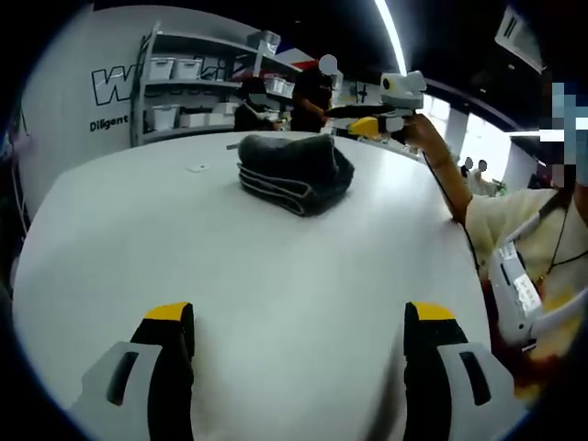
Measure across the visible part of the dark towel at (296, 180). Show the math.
Physical size ~ 10.7 cm
Endpoints: (296, 141), (296, 213)
Size in the image = 213 - 141 = 72 px
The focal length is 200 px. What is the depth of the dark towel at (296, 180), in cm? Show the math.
Depth = focal length * physical size / size in the image = 200 * 10.7 / 72 = 29.7 cm
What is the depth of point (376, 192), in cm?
42.9
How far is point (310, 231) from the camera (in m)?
0.24
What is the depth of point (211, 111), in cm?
239.6
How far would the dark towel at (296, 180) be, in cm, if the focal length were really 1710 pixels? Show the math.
Depth = focal length * physical size / size in the image = 1710 * 10.7 / 72 = 254.1 cm
